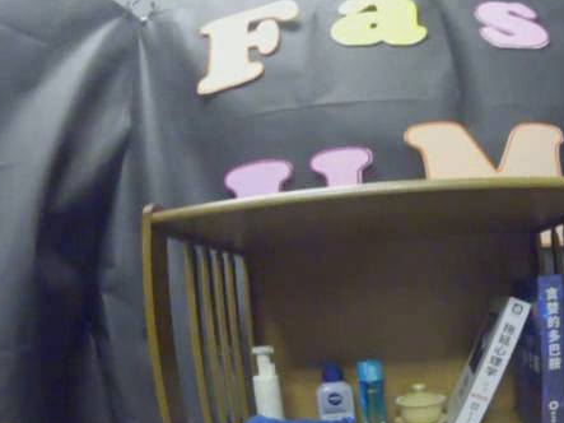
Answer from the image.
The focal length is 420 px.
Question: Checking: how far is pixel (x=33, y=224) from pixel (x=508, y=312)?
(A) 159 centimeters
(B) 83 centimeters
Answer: B

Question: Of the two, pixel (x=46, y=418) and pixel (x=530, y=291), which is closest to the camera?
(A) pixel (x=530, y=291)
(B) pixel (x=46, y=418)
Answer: A

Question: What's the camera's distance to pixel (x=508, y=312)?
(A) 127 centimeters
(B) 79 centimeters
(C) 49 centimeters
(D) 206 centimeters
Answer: C

